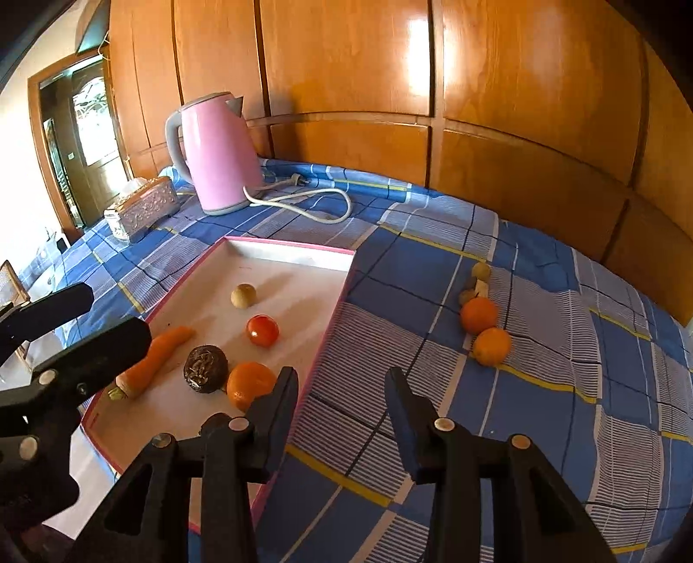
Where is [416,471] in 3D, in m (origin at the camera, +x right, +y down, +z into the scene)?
(0.022, 0.049, 0.063)

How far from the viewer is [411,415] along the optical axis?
0.081m

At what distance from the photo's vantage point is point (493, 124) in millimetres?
309

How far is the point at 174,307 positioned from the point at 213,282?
0.202 ft

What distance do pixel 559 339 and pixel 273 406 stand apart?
30.6 centimetres

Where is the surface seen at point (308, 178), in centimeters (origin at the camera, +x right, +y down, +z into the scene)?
(-7.3, -27.7, 54.9)

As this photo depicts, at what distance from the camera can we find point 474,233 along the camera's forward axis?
345 millimetres

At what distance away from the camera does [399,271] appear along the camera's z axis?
318 mm

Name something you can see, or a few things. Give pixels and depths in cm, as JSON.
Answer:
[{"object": "dark wrinkled fruit", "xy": [205, 368], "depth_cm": 19.6}, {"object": "tomato", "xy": [262, 331], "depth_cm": 22.8}, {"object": "carrot", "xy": [154, 360], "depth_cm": 20.6}, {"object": "pink-rimmed white box", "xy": [295, 253], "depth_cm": 31.8}, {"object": "beige ball fruit", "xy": [244, 295], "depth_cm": 26.3}, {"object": "pink kettle", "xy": [216, 155], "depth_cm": 39.4}]

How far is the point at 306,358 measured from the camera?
9.02 inches

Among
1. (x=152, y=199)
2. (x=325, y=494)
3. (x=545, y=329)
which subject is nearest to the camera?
(x=325, y=494)

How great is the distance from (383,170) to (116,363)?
519mm

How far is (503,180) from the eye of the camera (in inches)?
14.33

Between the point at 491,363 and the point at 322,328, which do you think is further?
the point at 322,328

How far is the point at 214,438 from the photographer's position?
66mm

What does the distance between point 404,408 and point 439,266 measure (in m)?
0.272

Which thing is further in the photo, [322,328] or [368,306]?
[368,306]

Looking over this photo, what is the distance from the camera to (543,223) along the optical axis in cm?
36.3
